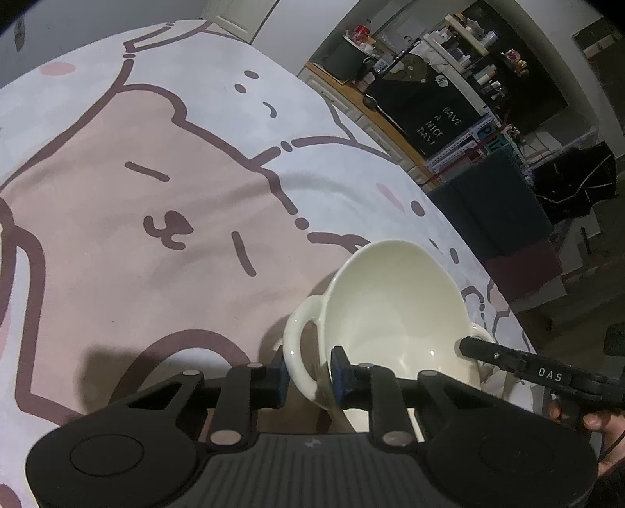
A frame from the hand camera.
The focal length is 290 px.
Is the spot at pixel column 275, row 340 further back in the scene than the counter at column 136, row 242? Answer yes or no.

Yes

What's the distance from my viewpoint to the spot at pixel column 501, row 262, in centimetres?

166.9 cm from the camera.

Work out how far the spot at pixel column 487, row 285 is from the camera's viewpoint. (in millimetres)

Approximately 437 mm.

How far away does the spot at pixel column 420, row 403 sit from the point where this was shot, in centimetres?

Approximately 8.9 cm.

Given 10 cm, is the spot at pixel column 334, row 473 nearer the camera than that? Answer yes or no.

Yes

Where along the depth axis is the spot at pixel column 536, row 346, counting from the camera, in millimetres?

About 2361 mm.

